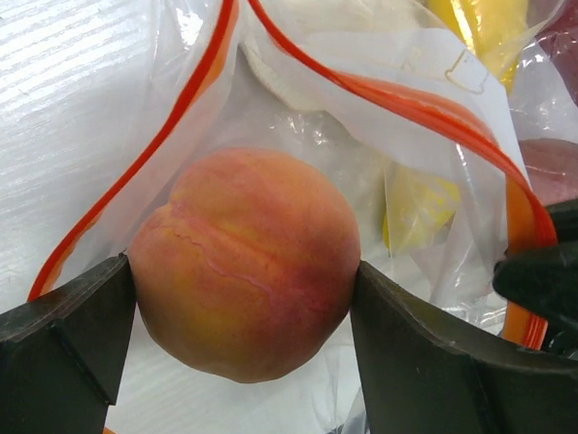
Find the true width of the peach @ (245, 251). 64mm
